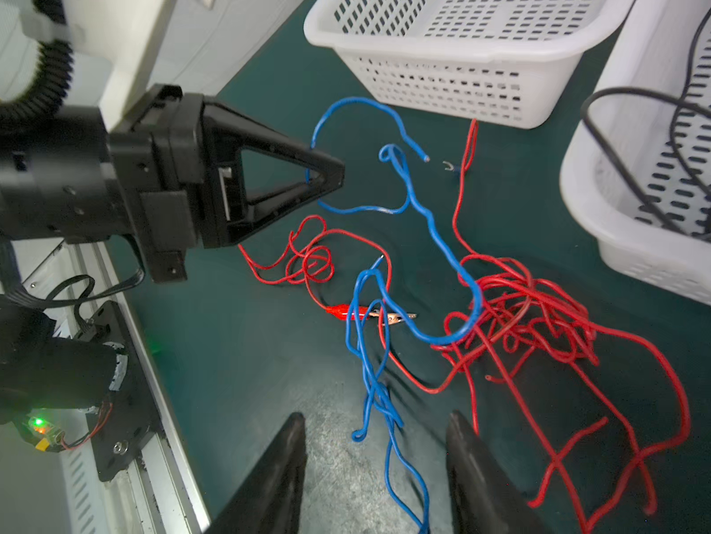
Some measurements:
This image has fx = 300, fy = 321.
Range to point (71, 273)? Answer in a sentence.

The picture puts point (71, 273) at a depth of 19.6 inches.

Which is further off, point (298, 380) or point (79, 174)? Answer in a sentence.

Checking point (298, 380) against point (79, 174), the farther from the camera turns out to be point (298, 380).

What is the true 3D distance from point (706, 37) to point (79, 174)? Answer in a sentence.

A string stretched from point (706, 37) to point (79, 174) would measure 17.6 inches.

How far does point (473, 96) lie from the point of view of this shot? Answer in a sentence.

From where the picture was taken, point (473, 96) is about 10.0 inches away.

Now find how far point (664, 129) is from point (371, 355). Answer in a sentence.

Taking depth into account, point (371, 355) and point (664, 129) are 11.2 inches apart.

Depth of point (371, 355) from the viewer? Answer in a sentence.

The camera sees point (371, 355) at a depth of 10.0 inches.

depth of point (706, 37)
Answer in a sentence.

From the viewpoint of this photo, point (706, 37) is 8.9 inches away.

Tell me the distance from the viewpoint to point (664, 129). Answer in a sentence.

Looking through the camera, point (664, 129) is about 8.4 inches away.

